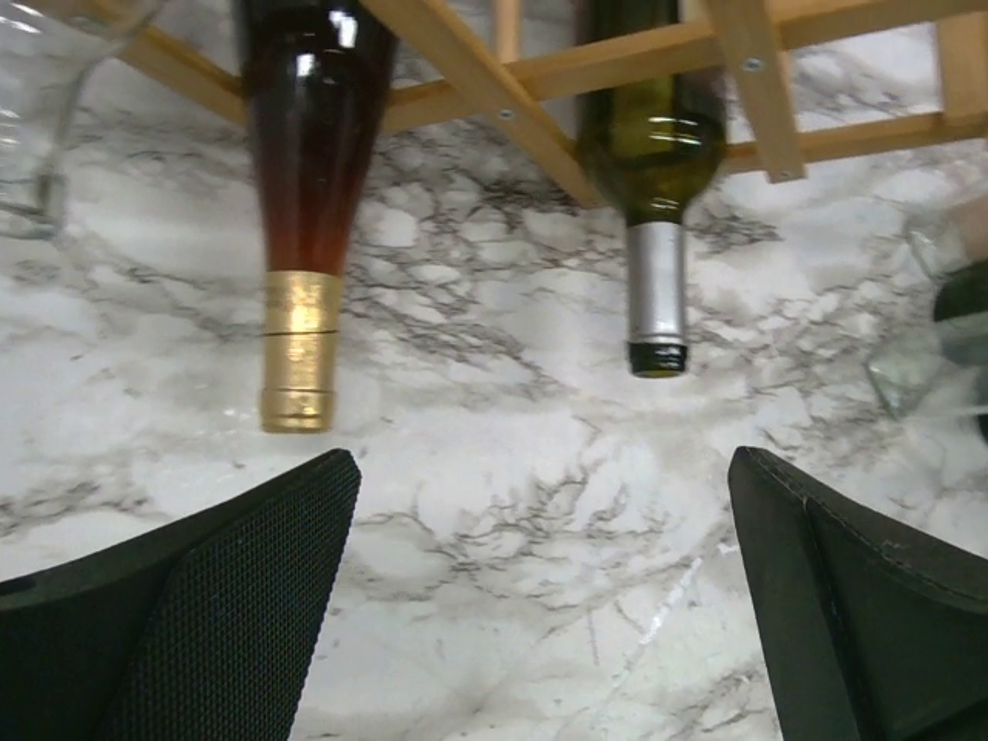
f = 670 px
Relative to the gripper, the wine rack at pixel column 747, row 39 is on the right.
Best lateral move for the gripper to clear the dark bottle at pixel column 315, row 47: right.
